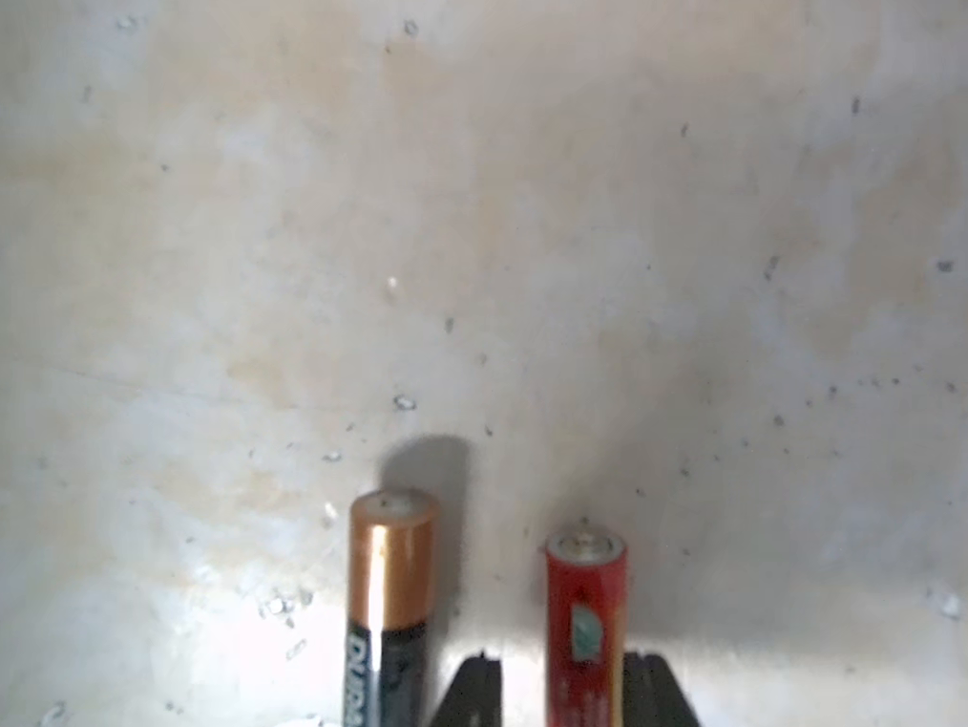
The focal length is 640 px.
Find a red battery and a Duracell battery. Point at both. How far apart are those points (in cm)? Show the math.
Red battery: at (587, 557), depth ≈ 9.8 cm
Duracell battery: at (396, 513), depth ≈ 9.8 cm
Gap in the image plane ≈ 3.0 cm
Depth gap = 9.8 - 9.8 = 0.0 cm
Straight-line distance = sqrt(gap in the image plane^2 + depth gap^2) = sqrt(3.0^2 + 0.0^2) = 3.0 cm
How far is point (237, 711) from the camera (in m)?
0.11
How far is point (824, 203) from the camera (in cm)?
10.4
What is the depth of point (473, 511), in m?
0.11
